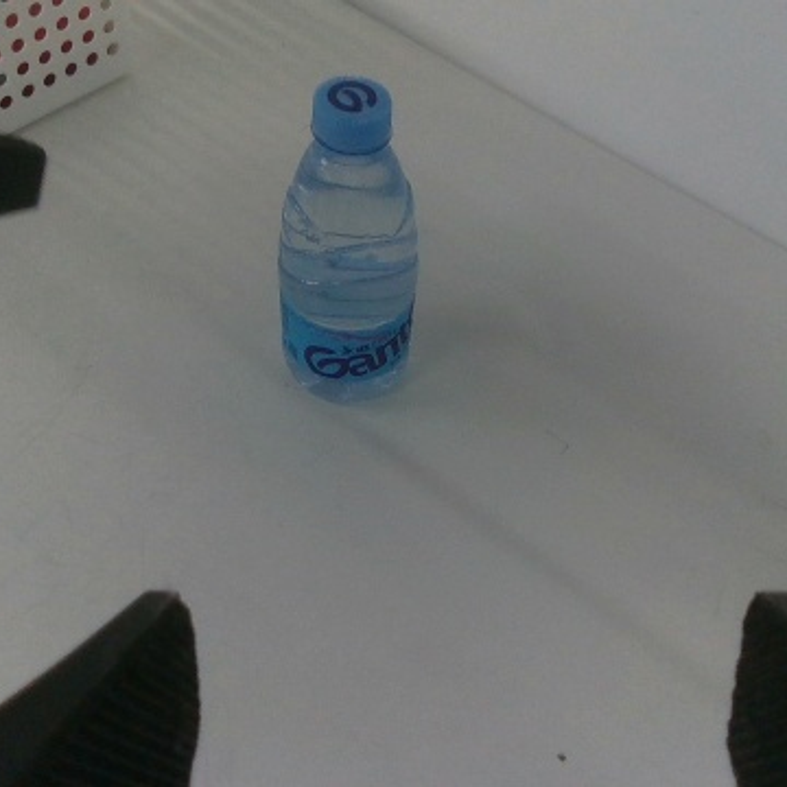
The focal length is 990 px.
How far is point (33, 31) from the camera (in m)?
0.563
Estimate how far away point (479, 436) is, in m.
0.505
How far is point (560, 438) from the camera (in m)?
0.508
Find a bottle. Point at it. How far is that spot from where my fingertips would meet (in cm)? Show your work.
Where the fingertips would meet: pixel (474, 656), depth: about 11.9 cm
Bottle: pixel (350, 250), depth: about 42.2 cm
Forward = object depth - fingertip depth = 42.2 - 11.9 = 30.3 cm
Right of the fingertips: about -3.6 cm
Down from the fingertips: about -9.3 cm
Distance = sqrt(forward^2 + right^2 + down^2) = sqrt(30.3^2 + (-3.6)^2 + (-9.3)^2) = 31.9 cm
